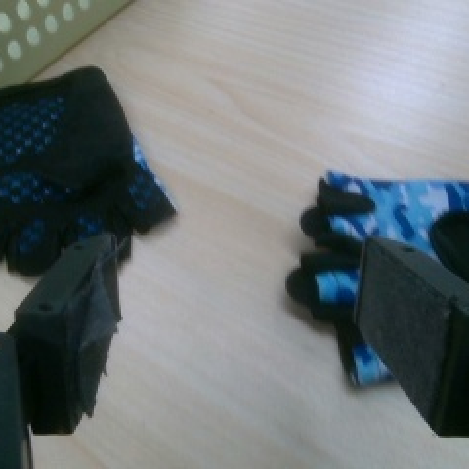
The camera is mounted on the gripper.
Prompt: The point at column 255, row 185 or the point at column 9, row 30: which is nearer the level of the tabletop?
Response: the point at column 255, row 185

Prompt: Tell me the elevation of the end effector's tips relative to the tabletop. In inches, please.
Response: 2.1 in

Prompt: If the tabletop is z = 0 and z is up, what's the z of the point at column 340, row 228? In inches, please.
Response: 0.6 in

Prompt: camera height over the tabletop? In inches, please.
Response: 5.9 in

